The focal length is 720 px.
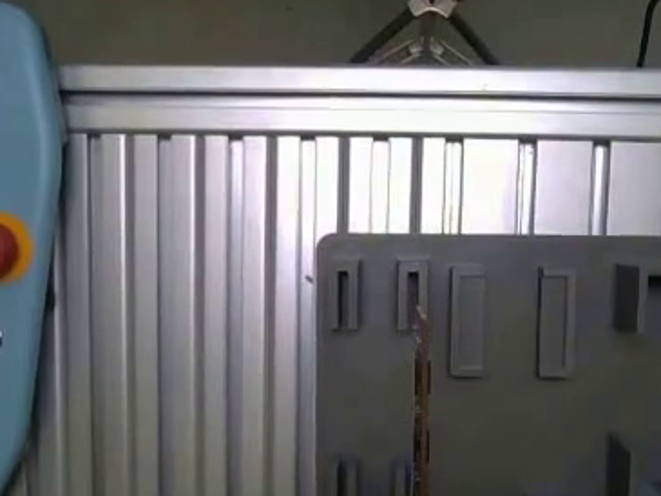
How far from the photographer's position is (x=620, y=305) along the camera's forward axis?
14.47 inches

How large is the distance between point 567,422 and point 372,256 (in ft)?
0.46

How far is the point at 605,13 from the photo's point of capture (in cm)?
117.2

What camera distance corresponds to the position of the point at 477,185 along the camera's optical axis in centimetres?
38.8

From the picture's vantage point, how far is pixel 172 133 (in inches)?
15.98

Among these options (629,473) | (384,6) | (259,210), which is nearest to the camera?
(629,473)

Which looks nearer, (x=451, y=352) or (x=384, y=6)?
(x=451, y=352)

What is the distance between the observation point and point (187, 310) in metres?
0.40

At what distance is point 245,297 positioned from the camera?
39.8cm

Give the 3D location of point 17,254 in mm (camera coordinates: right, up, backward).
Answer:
(-159, -4, -371)

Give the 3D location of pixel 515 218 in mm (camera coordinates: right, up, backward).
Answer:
(100, 16, -386)

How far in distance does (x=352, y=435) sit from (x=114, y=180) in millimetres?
192

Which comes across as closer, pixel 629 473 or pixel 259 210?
pixel 629 473

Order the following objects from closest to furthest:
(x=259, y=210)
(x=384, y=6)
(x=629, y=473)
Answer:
(x=629, y=473) < (x=259, y=210) < (x=384, y=6)

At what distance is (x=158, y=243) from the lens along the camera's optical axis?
15.92 inches

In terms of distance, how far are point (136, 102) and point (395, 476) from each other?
9.96 inches

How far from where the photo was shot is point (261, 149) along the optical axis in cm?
39.8

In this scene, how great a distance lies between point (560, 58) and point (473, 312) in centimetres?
93.0

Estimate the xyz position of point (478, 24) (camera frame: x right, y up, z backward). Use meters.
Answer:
(0.244, 0.363, -1.196)

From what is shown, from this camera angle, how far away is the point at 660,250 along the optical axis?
373 millimetres

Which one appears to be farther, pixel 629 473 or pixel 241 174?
pixel 241 174

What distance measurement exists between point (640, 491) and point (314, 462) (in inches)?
6.92

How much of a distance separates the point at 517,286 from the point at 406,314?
0.06m
